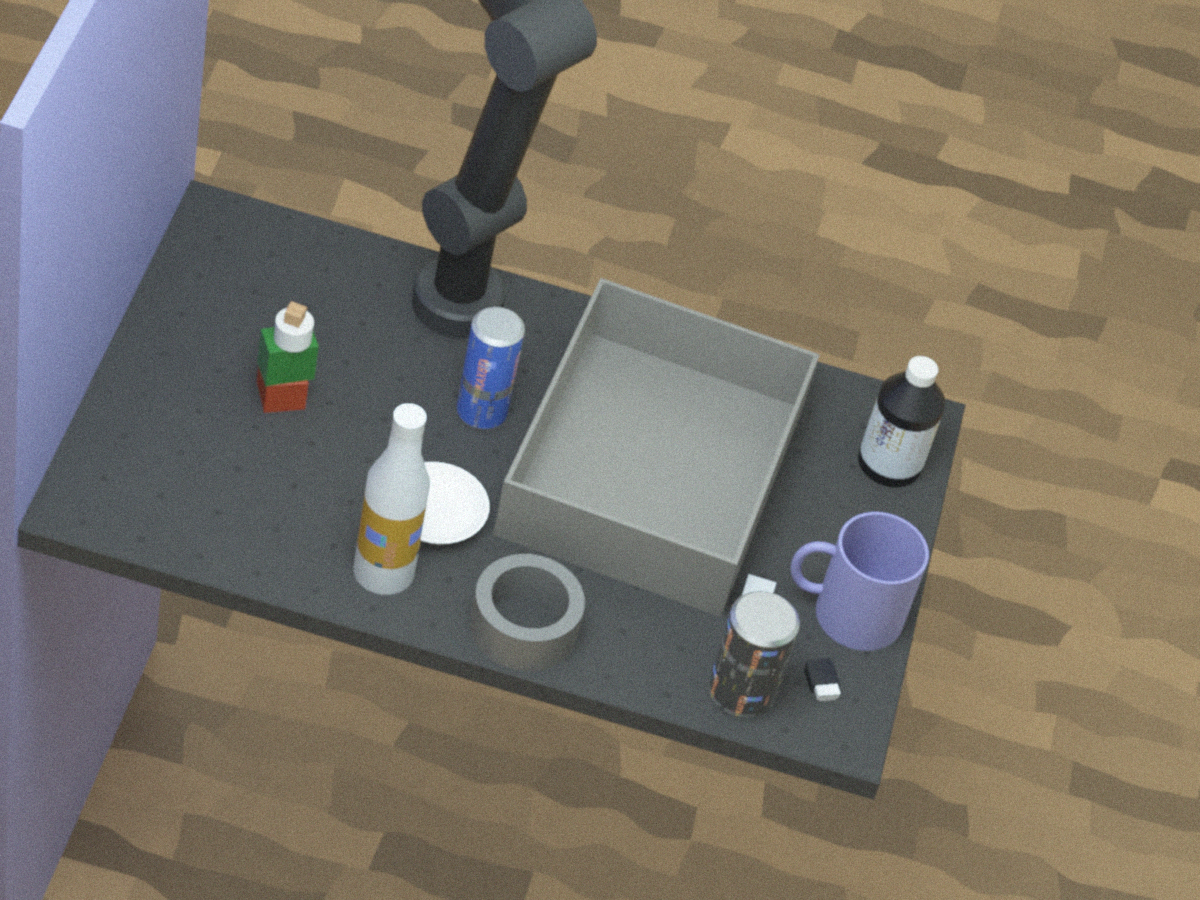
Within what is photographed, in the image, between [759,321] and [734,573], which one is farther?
[759,321]

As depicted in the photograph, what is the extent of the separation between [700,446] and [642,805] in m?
0.861

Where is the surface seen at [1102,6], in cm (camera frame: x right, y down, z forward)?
(82.9, -73.2, 511.1)

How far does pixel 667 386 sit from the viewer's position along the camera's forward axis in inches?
127.75

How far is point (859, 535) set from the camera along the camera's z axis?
3.056 metres

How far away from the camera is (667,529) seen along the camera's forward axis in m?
3.118

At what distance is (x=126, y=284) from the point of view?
316.5 centimetres

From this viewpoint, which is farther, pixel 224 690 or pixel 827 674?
pixel 224 690

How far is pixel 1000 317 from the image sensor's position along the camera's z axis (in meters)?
4.600

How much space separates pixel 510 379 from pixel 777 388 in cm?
30.3

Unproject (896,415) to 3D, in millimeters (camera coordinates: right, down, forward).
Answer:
(300, -35, 3130)

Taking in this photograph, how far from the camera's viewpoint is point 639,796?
3936 mm

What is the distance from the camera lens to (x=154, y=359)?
3162mm

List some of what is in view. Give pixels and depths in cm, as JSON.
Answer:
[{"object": "block", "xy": [285, 361], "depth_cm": 308.5}, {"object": "plug", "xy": [822, 678], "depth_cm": 301.2}]

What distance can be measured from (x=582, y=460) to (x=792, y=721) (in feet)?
1.200

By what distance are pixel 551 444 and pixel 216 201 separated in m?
0.472

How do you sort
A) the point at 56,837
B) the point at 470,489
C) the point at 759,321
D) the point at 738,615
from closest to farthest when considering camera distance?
the point at 738,615 < the point at 470,489 < the point at 56,837 < the point at 759,321

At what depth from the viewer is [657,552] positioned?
3.021 m
